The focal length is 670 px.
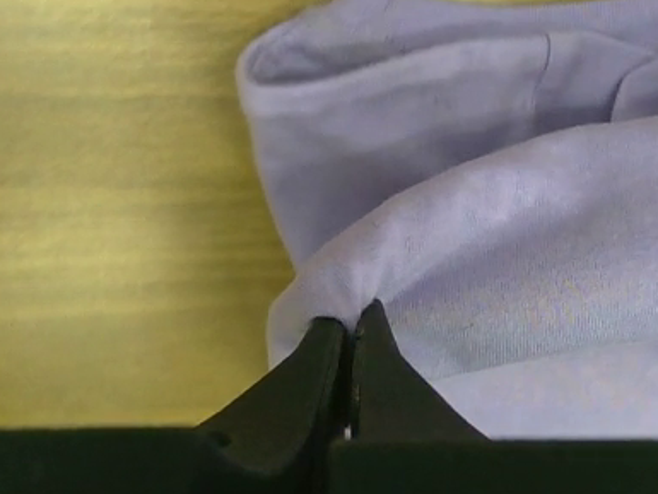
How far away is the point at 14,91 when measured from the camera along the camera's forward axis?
189mm

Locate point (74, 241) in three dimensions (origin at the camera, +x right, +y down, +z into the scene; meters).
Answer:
(-0.076, -0.002, 0.206)

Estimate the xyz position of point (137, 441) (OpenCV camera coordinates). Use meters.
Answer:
(-0.009, 0.010, 0.034)

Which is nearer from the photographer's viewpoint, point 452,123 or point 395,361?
point 395,361

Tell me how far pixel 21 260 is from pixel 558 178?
0.510ft

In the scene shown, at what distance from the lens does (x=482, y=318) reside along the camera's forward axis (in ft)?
0.49

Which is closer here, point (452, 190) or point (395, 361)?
point (395, 361)

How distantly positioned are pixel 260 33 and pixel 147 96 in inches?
1.45

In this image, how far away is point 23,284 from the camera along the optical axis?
0.21 metres

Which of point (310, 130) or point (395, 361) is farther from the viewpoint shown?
point (310, 130)

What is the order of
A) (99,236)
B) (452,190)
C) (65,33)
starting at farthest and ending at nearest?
1. (99,236)
2. (65,33)
3. (452,190)

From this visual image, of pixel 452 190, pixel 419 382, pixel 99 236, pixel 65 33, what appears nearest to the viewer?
pixel 419 382

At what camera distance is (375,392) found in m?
0.09

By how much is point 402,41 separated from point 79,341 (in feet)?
0.45

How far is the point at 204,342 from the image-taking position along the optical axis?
8.76 inches

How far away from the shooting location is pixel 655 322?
0.486ft

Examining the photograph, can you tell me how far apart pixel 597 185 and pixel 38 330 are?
6.66 inches

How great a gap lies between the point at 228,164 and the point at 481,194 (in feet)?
0.27

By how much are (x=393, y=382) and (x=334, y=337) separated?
0.93 inches

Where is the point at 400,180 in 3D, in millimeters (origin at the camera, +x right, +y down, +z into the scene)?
(22, -20, 203)

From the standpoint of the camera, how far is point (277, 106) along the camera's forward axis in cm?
19.3

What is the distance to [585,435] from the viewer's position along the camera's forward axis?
22.1 centimetres

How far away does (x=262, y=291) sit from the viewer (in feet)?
0.72
